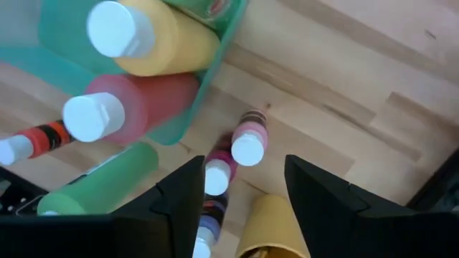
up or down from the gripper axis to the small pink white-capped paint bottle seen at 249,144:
down
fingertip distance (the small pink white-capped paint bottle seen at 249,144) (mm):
81
